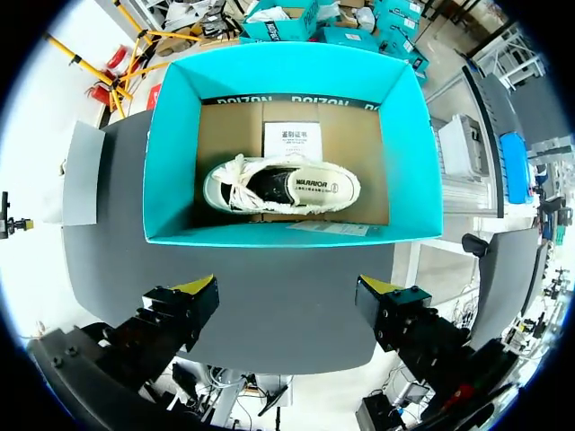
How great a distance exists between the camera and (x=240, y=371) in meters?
0.354

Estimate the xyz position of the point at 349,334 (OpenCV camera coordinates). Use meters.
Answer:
(0.138, 0.277, 0.354)

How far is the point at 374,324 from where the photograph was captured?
83mm

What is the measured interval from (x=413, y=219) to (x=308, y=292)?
0.782ft

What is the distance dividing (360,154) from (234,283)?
0.358m

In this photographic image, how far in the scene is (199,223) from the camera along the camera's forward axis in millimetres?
339

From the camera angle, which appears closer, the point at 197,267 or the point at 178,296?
the point at 178,296

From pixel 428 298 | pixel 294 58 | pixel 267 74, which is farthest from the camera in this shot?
pixel 267 74

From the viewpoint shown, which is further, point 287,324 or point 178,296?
point 287,324

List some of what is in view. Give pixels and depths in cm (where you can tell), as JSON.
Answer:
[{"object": "teal shoebox", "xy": [287, 235]}, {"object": "white card", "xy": [292, 138], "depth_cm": 34.6}]

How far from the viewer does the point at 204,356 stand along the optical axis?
35.2cm

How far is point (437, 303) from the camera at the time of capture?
3.350 feet

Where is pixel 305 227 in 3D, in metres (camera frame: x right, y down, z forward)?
(0.025, 0.021, 0.282)

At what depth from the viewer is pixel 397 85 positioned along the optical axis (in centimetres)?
24.3

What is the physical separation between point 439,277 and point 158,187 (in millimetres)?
1666

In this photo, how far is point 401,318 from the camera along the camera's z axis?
6.1 cm

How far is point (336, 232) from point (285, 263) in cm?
14.2

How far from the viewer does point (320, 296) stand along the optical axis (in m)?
0.351
